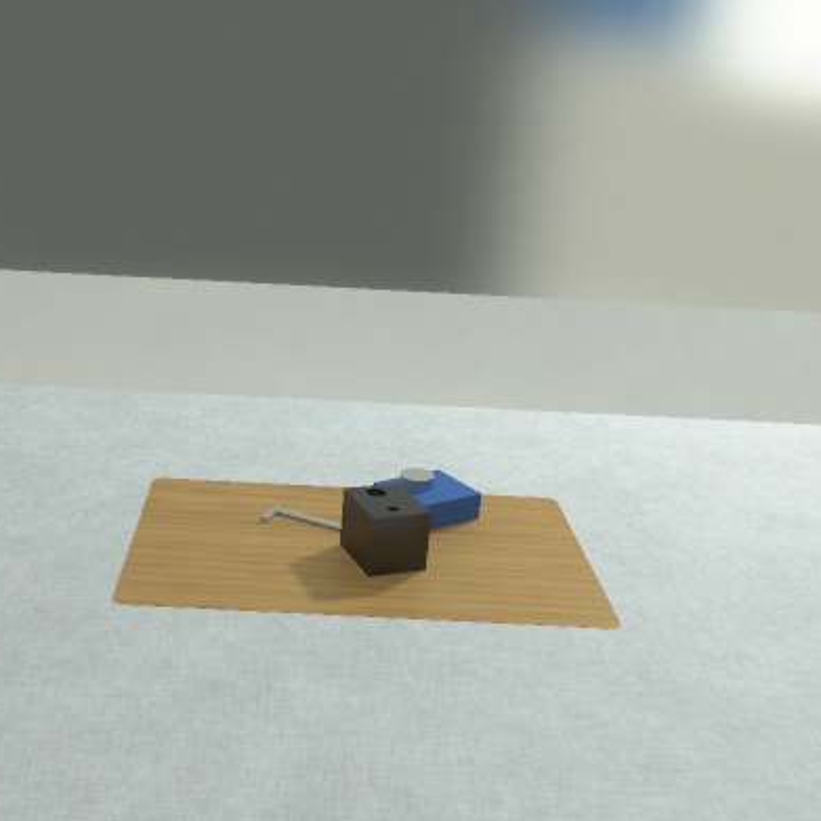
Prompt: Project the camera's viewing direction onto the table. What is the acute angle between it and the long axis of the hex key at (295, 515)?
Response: 69°

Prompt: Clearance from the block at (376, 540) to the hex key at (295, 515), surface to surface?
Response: 2.1 cm

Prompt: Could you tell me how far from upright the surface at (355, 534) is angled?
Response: 0°

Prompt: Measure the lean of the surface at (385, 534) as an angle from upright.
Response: 0°

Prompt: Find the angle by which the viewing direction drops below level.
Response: 19°

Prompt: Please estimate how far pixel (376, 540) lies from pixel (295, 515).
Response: 13.1 cm

